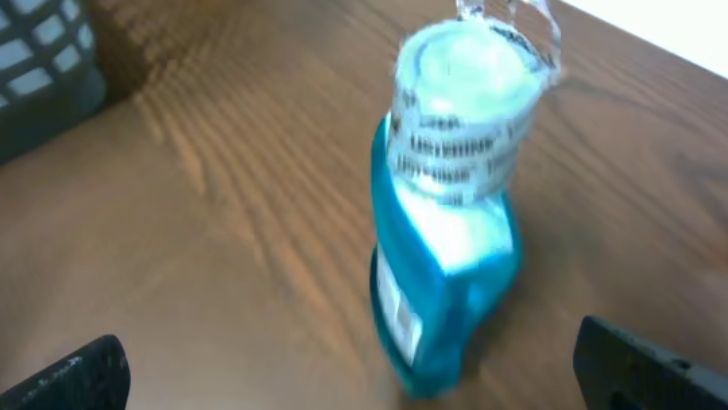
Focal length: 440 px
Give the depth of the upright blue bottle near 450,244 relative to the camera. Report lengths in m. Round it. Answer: 0.13 m
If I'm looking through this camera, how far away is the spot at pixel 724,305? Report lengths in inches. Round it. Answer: 10 in
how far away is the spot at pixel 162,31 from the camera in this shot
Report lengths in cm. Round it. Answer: 38 cm
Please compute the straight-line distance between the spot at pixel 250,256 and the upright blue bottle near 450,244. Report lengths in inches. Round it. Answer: 6 in
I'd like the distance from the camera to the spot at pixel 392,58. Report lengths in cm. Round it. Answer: 35 cm
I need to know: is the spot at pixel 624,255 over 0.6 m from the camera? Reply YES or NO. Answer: NO
